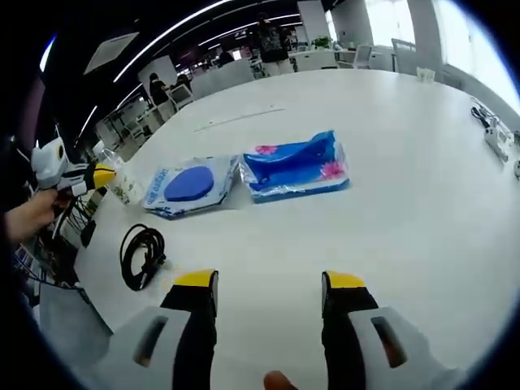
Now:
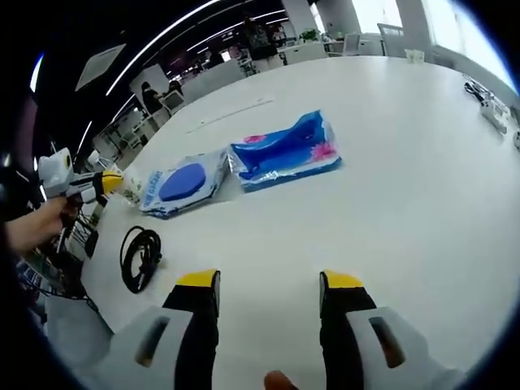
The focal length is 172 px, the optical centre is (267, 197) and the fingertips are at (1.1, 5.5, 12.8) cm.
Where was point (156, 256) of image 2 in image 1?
[160, 257]
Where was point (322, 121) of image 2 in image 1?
[334, 141]
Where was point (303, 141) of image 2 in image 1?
[314, 158]
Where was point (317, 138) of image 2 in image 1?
[327, 156]
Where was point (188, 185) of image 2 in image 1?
[196, 188]
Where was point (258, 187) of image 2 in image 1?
[268, 199]
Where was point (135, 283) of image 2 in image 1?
[136, 282]
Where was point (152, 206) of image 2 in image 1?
[156, 205]
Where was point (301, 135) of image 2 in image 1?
[312, 152]
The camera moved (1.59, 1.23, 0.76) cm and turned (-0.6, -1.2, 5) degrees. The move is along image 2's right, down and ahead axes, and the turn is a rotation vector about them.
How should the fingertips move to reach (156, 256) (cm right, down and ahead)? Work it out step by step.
In image 1: (160, 257)
Lens distortion: too large to triangulate
Depth ≈ 18.2 cm
Right of the camera ≈ -14.7 cm
Down from the camera ≈ 7.8 cm
Offset = (right, down, depth) − fingertips = (-14.7, 7.8, 18.2) − (1.1, 5.5, 12.8) = (-15.8, 2.3, 5.4) cm
Between the fingers? no
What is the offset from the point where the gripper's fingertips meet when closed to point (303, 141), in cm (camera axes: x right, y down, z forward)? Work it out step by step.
In image 1: (314, 158)
Lens distortion: small
Corrected for the turn = (314, 158) rotated by (0.6, 1.2, -5) degrees = (314, 152)
Disparity in x = 314 − 303 = 11 px
Pixels from centre = 314 − 267 = 47 px
Depth = (focal length × move right − pixels from centre × move ahead) ÷ disparity = (172 × 1.59 − 47 × 0.76) ÷ 11 = (273.48 − 35.72) ÷ 11 = 237.76 ÷ 11 = 21.6 cm
Right of the camera ≈ 4.7 cm
Down from the camera ≈ -7.4 cm
Offset = (right, down, depth) − fingertips = (4.7, -7.4, 21.6) − (1.1, 5.5, 12.8) = (3.6, -12.9, 8.8) cm
Between the fingers? no
